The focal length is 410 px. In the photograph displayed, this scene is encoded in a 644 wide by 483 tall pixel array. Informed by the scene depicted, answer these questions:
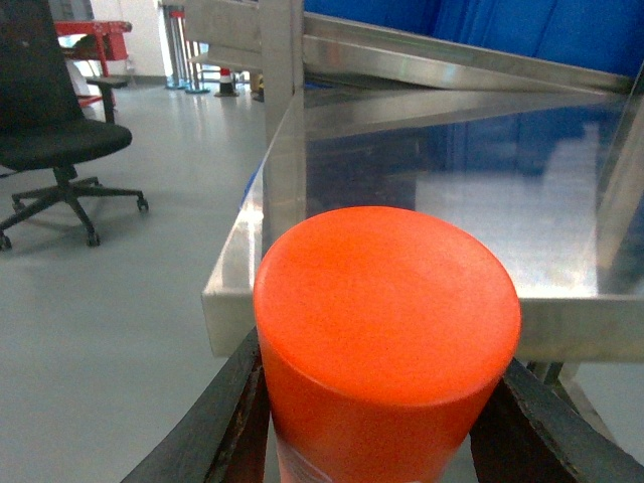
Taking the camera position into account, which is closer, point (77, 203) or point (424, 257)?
point (424, 257)

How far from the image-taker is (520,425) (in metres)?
0.067

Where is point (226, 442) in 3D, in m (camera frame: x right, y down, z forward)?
(-0.016, 0.030, 0.062)

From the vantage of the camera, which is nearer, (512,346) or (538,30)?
(512,346)

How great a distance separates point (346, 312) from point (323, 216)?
0.89 inches

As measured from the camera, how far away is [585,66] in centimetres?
72.1

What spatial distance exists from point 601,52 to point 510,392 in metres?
0.867

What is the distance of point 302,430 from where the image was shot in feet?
0.232

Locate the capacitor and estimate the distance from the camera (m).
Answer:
(386,311), 0.063 m

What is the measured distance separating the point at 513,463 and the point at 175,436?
58mm

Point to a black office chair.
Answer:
[51,131]

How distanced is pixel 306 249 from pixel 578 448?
53 mm

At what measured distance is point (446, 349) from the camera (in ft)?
0.199

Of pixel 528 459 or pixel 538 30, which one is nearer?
pixel 528 459

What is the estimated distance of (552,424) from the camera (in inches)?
2.54

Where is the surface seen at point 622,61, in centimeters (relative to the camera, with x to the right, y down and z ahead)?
(51.9, -33.4, 71.0)

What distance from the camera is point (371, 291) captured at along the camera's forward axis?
66 millimetres

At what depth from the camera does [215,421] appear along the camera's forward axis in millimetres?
65

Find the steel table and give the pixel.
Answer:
(564,311)

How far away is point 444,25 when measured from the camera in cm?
86.8
